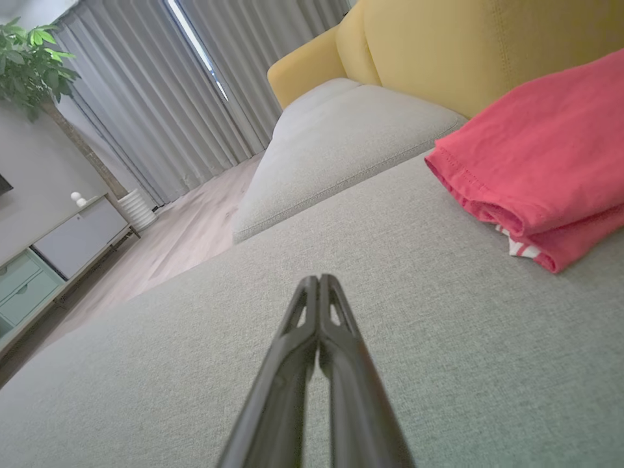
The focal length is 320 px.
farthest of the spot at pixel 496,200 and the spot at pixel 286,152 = spot at pixel 286,152
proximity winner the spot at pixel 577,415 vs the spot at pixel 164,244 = spot at pixel 577,415
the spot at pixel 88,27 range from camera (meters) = 3.2
